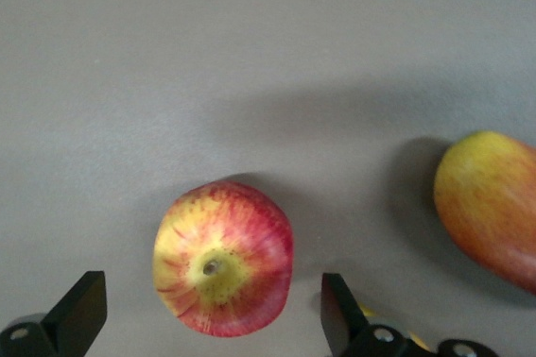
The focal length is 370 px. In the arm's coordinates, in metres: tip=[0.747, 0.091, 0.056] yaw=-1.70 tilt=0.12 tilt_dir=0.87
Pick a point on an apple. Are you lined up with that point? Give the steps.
Apple: pixel (222, 260)
Spot straight below the gripper: (213, 292)
Error right in the picture ~ 0.004 m
Error up in the picture ~ 0.015 m
Picture right, in the arm's axes = (cos(yaw), sin(yaw)) = (cos(-1.70), sin(-1.70)) = (-0.129, -0.992)
Picture up, in the arm's axes = (-sin(yaw), cos(yaw)) = (0.992, -0.129)
Move = error right * picture right + error up * picture up = 0.004 * (-0.129, -0.992) + 0.015 * (0.992, -0.129) = (0.014, -0.006) m
Target = tip + move = (0.747, 0.091) + (0.014, -0.006) = (0.761, 0.085) m
Length of the move = sqrt(0.014**2 + (-0.006)**2) = 0.015 m
Lined up (within 0.02 m)? 0.015 < 0.02, so yes
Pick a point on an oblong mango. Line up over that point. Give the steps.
Oblong mango: pixel (488, 207)
Spot straight below the gripper: (213, 292)
Error right in the picture ~ 0.122 m
Error up in the picture ~ 0.037 m
Picture right, in the arm's axes = (cos(yaw), sin(yaw)) = (cos(-1.70), sin(-1.70)) = (-0.129, -0.992)
Picture up, in the arm's axes = (-sin(yaw), cos(yaw)) = (0.992, -0.129)
Move = error right * picture right + error up * picture up = 0.122 * (-0.129, -0.992) + 0.037 * (0.992, -0.129) = (0.021, -0.126) m
Target = tip + move = (0.747, 0.091) + (0.021, -0.126) = (0.768, -0.035) m
Length of the move = sqrt(0.021**2 + (-0.126)**2) = 0.128 m
Lined up before moving (within 0.02 m)? 0.128 >= 0.02, so no
